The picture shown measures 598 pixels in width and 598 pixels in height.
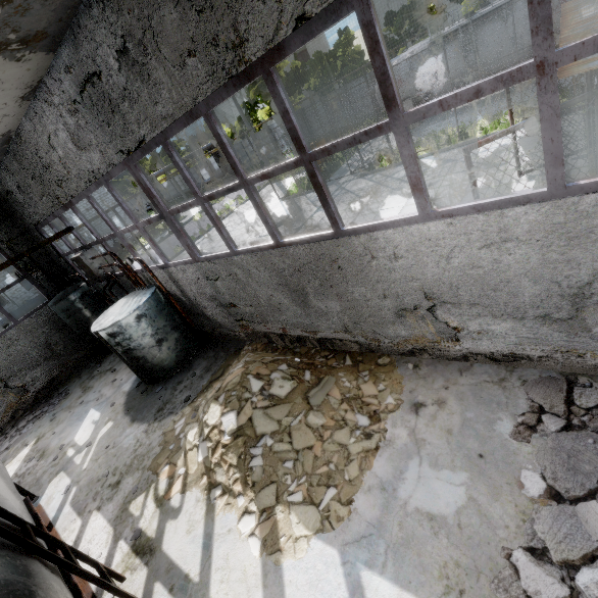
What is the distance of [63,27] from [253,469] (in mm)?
7344

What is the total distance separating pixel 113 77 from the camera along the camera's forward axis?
5078 millimetres

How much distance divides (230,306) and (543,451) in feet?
21.2

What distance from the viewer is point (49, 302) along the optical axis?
1214 centimetres

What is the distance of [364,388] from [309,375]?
108 cm

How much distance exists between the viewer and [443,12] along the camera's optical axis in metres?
29.6

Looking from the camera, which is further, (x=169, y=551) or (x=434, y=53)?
(x=434, y=53)

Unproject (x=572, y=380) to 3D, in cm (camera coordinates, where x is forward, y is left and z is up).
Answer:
(436, -366, -107)

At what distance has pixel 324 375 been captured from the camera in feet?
20.4

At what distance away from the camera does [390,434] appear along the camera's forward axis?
497cm

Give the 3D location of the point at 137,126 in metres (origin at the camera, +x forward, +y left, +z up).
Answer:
(5.55, 2.78, 2.99)

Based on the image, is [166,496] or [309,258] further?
[166,496]

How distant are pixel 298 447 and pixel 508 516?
2.83 m

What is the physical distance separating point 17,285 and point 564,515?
39.4 m

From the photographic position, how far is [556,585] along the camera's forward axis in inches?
121

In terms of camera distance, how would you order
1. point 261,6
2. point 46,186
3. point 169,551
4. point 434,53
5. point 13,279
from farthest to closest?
point 13,279, point 434,53, point 46,186, point 169,551, point 261,6

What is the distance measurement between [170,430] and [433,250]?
21.8ft

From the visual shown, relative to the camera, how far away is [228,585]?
4390 mm

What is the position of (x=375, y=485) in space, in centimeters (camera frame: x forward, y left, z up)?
(450, -103, -251)

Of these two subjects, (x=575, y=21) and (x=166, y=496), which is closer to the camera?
(x=166, y=496)

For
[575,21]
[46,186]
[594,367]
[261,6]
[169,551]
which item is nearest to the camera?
[261,6]

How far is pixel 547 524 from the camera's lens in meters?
3.41

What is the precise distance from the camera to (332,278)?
5602mm
